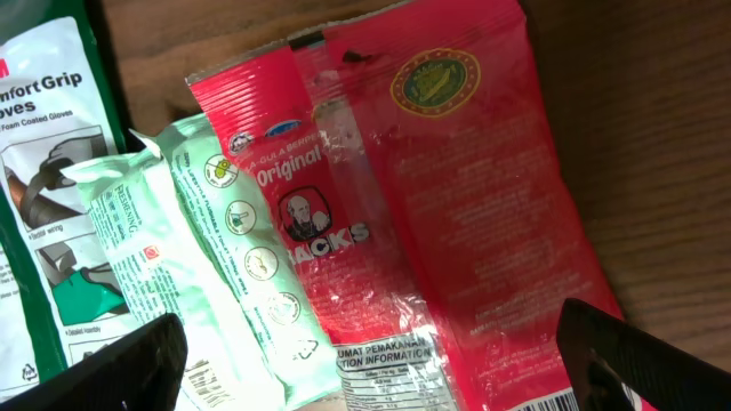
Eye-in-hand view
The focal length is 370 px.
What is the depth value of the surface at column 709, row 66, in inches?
4.7in.
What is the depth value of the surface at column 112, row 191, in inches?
5.8in.
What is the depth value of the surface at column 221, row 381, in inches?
5.8in.
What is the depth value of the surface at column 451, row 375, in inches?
4.7in.
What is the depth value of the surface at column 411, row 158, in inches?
4.6in.
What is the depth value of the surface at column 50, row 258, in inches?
6.6in.
